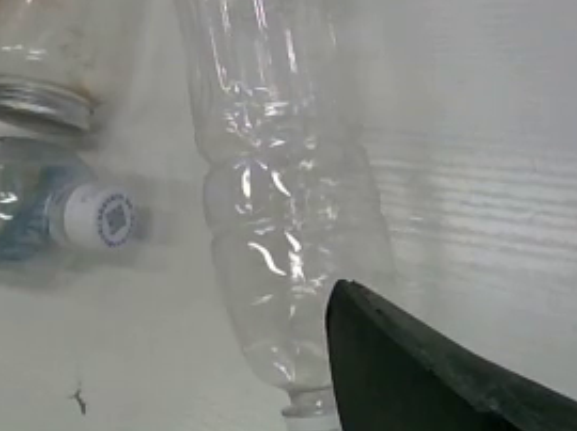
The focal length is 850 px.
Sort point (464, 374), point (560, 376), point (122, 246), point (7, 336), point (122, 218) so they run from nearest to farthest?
point (464, 374)
point (560, 376)
point (122, 218)
point (122, 246)
point (7, 336)

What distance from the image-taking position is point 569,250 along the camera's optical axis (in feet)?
0.990

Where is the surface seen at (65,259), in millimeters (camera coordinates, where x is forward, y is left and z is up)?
(419, 113, -22)

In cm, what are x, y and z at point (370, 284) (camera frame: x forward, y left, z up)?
(32.1, -2.9, -2.5)

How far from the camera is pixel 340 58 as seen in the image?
35.8 centimetres

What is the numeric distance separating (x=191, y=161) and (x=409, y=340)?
0.284m

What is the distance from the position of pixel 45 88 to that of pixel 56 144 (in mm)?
43

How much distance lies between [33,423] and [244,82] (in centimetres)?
21.4

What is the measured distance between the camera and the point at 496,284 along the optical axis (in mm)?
312

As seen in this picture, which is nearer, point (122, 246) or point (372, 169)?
point (372, 169)

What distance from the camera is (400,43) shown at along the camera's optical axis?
0.346m

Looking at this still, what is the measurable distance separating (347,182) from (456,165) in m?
0.042

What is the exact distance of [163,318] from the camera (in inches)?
15.03

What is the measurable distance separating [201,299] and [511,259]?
0.432ft

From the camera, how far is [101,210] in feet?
1.170

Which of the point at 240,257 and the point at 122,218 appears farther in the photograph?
the point at 122,218

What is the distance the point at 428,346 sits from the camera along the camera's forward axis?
113 mm

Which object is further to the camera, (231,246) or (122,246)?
(122,246)

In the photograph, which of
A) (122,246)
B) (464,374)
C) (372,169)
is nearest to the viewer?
(464,374)

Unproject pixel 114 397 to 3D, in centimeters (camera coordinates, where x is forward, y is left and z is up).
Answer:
(38.8, 8.1, -8.5)

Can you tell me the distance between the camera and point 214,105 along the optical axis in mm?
316

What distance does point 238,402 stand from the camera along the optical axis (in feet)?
1.165

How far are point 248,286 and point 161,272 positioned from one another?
0.086 m
